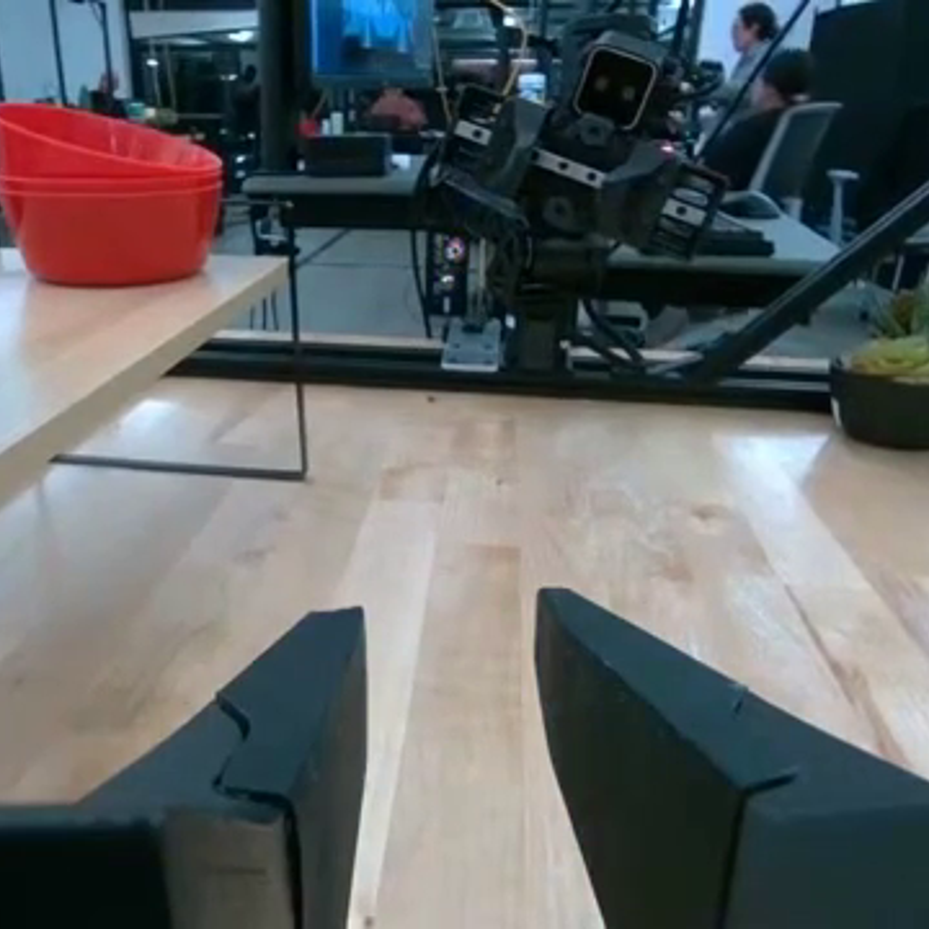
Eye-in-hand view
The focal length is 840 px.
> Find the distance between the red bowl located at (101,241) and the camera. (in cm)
40.5 cm
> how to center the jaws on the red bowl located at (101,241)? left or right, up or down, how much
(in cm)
left 13.8 cm; up 2.3 cm
